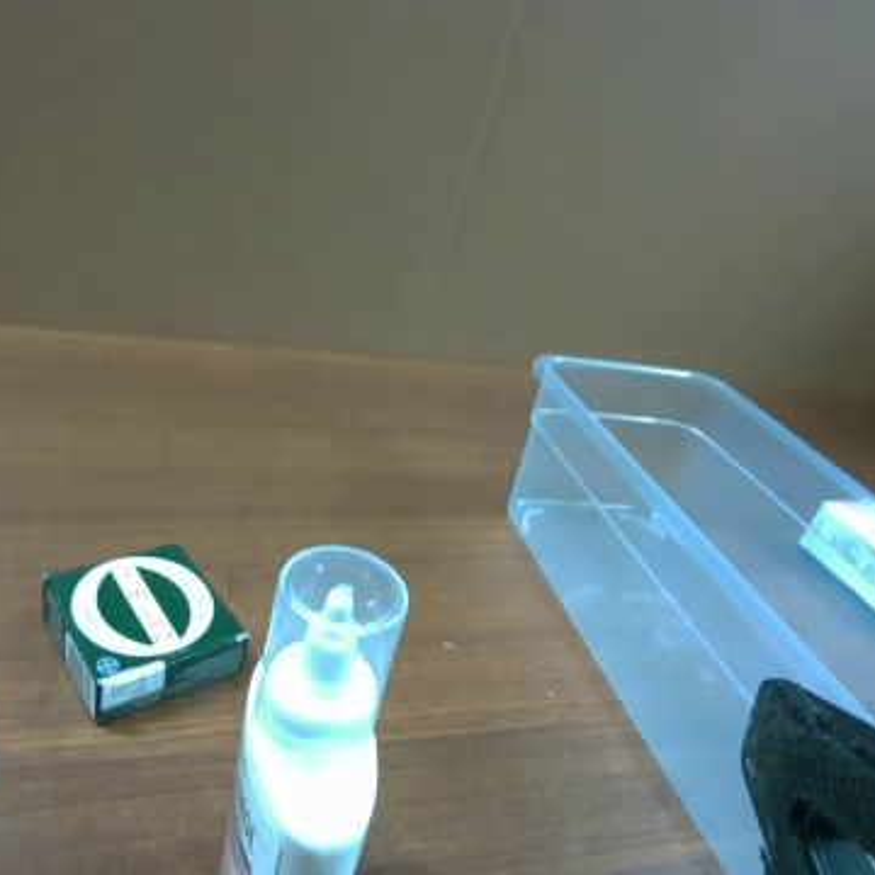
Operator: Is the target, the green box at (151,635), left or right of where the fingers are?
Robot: left
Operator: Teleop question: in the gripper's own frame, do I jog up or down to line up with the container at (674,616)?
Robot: down
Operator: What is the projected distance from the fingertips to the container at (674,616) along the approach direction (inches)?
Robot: 7.7 inches
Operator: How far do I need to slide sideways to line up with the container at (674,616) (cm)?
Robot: right 12.9 centimetres
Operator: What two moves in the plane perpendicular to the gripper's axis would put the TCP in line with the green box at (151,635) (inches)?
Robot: left 3.3 inches, down 5.2 inches
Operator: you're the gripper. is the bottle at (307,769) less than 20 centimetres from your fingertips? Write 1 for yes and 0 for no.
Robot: 1
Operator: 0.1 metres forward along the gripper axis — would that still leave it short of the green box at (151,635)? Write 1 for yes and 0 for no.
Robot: 1
